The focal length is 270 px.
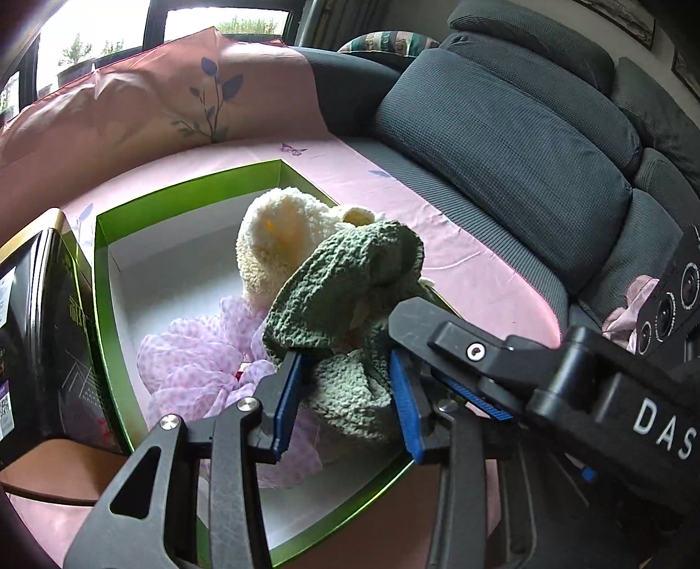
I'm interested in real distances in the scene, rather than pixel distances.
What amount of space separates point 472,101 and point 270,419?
69.3cm

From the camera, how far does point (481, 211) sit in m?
0.524

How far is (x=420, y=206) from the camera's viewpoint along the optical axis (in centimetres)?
43.0

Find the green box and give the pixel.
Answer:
[101, 272]

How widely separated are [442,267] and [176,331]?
30.4 cm

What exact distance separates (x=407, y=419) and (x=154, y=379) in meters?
0.107

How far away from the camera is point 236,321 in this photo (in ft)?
0.445

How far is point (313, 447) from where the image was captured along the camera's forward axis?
0.322 feet

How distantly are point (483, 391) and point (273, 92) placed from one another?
1.936 ft

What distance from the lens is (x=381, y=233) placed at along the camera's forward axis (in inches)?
4.47

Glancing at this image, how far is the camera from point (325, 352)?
4.43 inches

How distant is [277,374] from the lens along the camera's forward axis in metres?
0.093

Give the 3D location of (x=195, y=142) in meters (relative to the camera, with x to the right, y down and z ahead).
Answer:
(-0.286, -0.265, 0.381)

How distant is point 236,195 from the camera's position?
246mm

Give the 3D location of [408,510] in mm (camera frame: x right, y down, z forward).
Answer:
(40, 157, 136)

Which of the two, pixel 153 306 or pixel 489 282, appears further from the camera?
pixel 489 282

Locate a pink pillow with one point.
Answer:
(154, 100)

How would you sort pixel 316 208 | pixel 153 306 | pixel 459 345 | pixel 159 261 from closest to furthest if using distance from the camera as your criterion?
pixel 459 345 → pixel 316 208 → pixel 153 306 → pixel 159 261

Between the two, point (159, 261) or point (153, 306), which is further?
point (159, 261)

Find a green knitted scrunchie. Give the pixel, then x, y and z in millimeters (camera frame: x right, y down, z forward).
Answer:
(345, 303), at (-2, 7, 114)

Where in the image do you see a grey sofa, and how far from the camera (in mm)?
(503, 131), 447 mm

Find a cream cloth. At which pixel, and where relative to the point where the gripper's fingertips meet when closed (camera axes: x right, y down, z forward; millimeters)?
[281,245], offset (-35, -55, -1)

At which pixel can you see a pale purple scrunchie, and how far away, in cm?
[196,349], 10.8 cm
